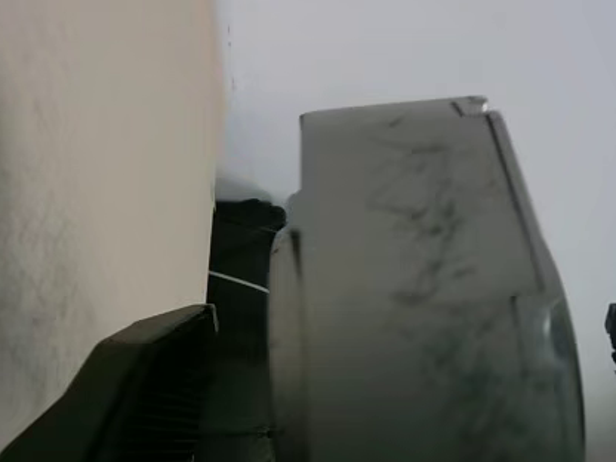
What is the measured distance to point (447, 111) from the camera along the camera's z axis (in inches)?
3.82

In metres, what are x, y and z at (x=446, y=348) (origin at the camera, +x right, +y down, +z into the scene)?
(0.017, 0.015, 0.070)

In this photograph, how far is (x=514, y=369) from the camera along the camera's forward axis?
68mm

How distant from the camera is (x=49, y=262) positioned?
0.229 m

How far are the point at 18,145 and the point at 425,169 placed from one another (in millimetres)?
163

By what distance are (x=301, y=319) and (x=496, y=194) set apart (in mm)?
33

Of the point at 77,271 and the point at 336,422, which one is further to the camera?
the point at 77,271

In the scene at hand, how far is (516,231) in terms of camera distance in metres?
0.079

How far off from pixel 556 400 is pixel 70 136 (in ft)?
0.759

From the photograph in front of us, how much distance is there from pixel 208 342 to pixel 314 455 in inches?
1.28

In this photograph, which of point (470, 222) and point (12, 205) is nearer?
point (470, 222)

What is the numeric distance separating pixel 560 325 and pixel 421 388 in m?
0.020

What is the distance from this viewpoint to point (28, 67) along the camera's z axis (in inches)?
8.29

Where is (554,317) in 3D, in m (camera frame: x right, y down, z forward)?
(0.032, 0.011, 0.071)

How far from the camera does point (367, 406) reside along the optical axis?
69 mm

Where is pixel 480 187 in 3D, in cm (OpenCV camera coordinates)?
(2.5, -0.6, 8.4)

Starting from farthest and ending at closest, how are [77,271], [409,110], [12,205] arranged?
[77,271], [12,205], [409,110]

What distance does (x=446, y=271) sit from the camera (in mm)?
76

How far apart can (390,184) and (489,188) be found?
0.048 feet

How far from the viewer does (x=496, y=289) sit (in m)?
0.073

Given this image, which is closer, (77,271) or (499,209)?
(499,209)

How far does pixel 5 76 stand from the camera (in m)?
0.192

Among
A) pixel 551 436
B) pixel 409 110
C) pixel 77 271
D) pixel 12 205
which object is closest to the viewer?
pixel 551 436
